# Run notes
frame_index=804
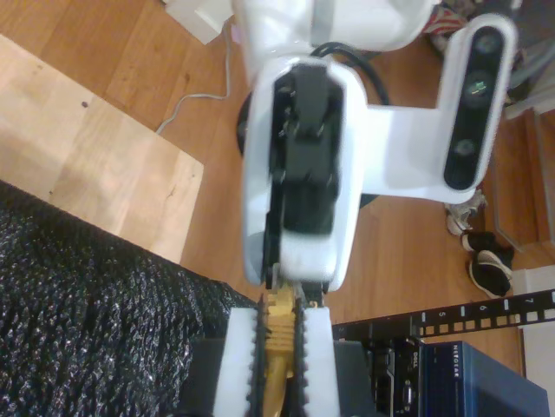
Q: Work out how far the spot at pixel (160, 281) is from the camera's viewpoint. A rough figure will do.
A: Around 0.5 m
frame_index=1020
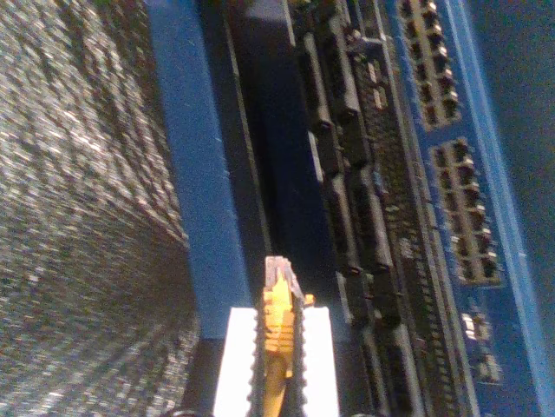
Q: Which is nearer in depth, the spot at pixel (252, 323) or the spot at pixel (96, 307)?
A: The spot at pixel (252, 323)
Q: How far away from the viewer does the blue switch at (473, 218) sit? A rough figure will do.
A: Around 0.3 m
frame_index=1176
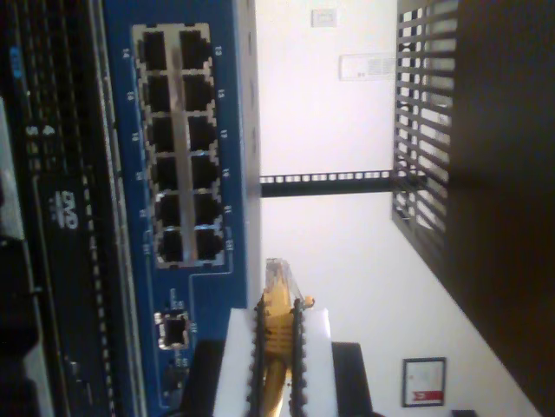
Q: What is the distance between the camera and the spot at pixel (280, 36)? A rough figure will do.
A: Around 3.5 m
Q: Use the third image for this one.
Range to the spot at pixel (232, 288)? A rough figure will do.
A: Around 0.2 m
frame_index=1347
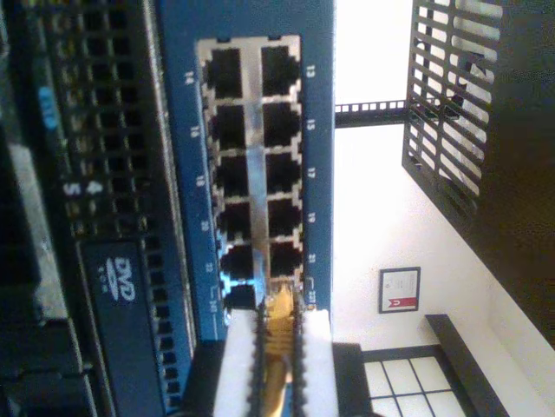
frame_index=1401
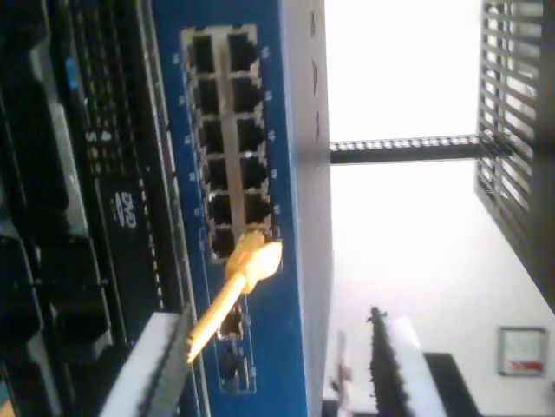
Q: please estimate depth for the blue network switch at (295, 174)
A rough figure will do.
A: Around 0.2 m
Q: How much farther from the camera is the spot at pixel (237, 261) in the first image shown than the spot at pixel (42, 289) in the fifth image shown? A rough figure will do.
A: 1.6 m
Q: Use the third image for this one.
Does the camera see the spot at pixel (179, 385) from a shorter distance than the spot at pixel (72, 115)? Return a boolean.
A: False
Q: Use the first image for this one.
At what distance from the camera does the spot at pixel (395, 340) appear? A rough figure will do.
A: Around 0.6 m
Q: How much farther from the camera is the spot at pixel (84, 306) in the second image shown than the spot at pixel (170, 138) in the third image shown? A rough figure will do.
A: 0.2 m
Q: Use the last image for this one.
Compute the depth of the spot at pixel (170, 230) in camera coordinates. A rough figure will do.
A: Around 0.2 m
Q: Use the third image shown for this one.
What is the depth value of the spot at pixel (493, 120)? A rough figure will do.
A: Around 0.3 m
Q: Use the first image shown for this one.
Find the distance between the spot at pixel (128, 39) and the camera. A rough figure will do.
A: Around 1.8 m
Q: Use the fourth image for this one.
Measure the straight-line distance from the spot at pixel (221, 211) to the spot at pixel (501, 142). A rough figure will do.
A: Around 0.3 m
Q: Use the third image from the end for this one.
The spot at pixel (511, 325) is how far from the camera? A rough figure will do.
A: Around 0.3 m
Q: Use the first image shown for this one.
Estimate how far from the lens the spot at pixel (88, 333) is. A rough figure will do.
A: Around 0.5 m
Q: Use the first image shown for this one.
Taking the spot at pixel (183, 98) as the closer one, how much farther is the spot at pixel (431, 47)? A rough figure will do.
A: Around 1.4 m
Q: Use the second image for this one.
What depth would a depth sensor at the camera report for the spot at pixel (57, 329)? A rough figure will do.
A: Around 0.4 m
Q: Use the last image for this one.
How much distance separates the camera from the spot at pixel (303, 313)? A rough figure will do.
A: Around 0.2 m
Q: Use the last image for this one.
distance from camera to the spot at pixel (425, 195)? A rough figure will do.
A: Around 3.2 m
